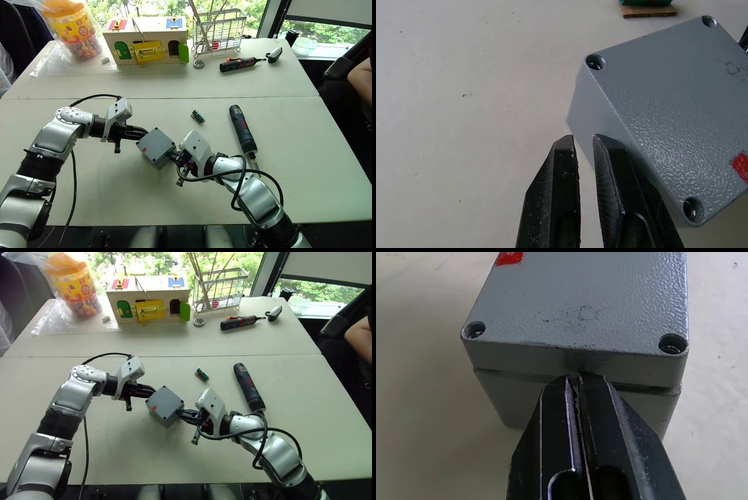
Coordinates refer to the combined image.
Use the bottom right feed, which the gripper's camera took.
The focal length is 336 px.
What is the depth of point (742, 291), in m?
0.199
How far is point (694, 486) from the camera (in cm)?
13.8
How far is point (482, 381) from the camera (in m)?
0.121
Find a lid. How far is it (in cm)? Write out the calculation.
Position in the image: (586, 284)
Endpoints: (477, 299), (686, 299)
Size in the image = 686 - 477 = 209 px
True size ≈ 6.7 cm
Depth = focal length * true size / size in the image = 336 * 6.7 / 209 = 10.8 cm
